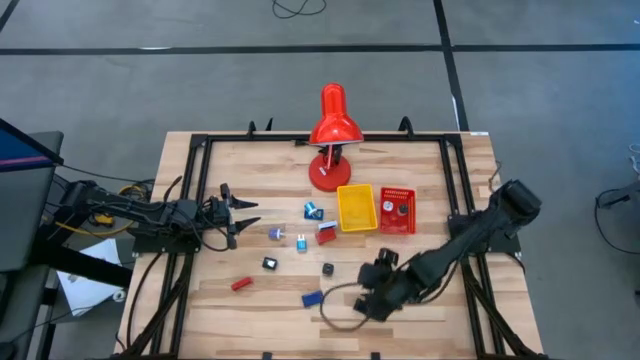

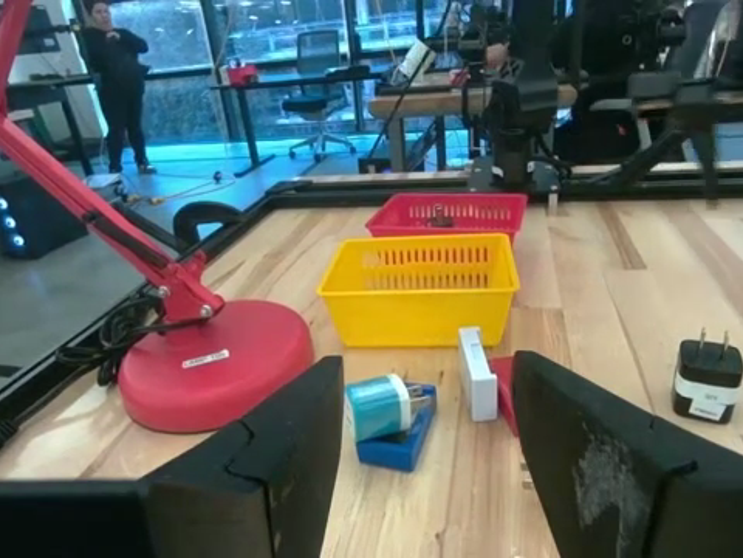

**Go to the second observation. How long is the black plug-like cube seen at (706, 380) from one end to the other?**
4.8 cm

